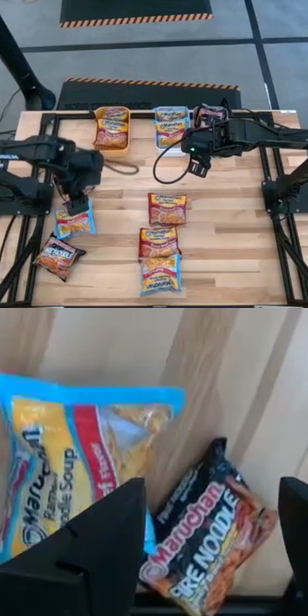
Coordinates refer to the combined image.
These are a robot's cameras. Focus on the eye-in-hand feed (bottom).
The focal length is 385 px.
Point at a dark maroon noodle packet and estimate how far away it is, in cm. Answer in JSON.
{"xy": [203, 542], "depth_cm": 31.1}
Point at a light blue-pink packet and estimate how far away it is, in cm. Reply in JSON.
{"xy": [71, 468], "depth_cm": 24.9}
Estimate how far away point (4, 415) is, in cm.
24.3
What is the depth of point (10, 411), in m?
0.24
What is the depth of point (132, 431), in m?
0.26
